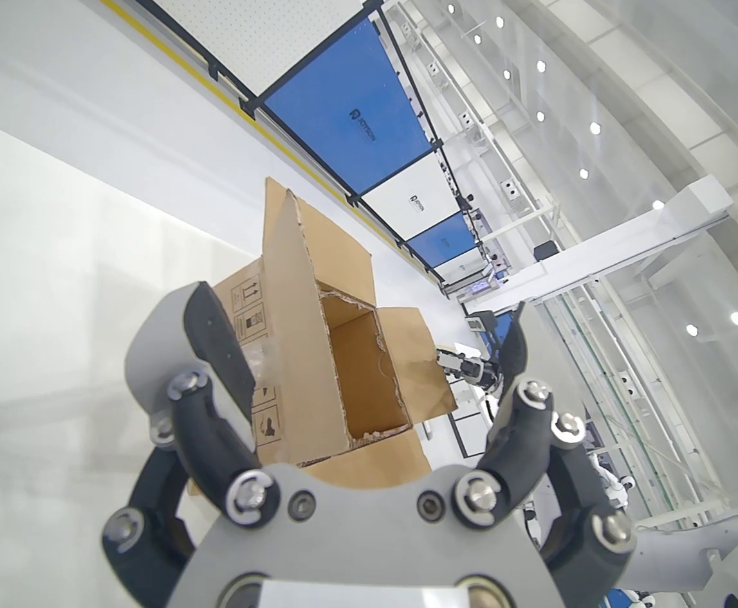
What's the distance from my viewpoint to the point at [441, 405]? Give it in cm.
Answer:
about 60.0cm
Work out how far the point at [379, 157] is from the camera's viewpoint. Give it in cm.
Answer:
about 270.0cm
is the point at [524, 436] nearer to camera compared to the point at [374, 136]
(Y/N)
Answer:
Y
